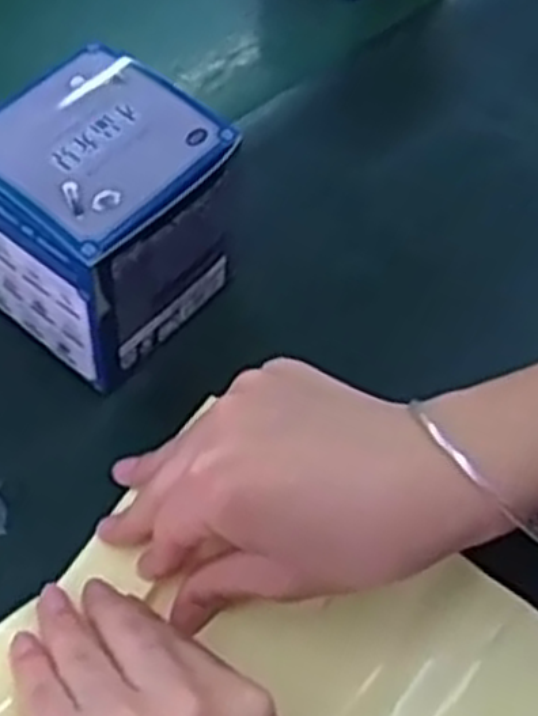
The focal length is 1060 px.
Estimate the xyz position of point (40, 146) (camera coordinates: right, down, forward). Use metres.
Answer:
(-0.083, -0.076, 0.374)

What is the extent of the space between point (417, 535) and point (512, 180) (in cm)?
23.2

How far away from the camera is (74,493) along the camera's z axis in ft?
1.327

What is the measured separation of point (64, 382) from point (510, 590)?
7.30 inches

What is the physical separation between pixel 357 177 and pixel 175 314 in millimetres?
134

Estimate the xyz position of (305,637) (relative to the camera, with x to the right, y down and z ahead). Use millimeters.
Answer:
(12, 100, 399)

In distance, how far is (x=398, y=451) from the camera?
334mm

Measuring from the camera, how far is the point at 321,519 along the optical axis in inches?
13.03

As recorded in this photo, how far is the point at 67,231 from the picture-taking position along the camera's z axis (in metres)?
0.361

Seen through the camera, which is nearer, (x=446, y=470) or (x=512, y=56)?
(x=446, y=470)

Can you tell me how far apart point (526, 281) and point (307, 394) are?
18.2 centimetres

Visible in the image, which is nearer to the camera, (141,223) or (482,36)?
(141,223)

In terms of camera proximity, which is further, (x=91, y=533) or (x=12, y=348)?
(x=12, y=348)

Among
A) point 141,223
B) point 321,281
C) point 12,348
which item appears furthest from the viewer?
point 321,281

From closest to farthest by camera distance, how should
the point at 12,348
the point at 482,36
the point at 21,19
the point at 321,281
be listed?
the point at 12,348 → the point at 321,281 → the point at 482,36 → the point at 21,19

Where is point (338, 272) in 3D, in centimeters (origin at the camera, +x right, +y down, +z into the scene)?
(3.2, -4.0, 49.5)

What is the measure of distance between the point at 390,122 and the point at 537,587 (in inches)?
9.59

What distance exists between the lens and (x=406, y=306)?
491 millimetres

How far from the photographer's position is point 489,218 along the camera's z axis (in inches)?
19.65

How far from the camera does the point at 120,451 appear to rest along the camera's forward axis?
41.7cm

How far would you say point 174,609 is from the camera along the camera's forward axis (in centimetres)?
37.7

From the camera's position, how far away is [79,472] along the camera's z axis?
41.0 centimetres

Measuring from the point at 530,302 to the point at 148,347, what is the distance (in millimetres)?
178
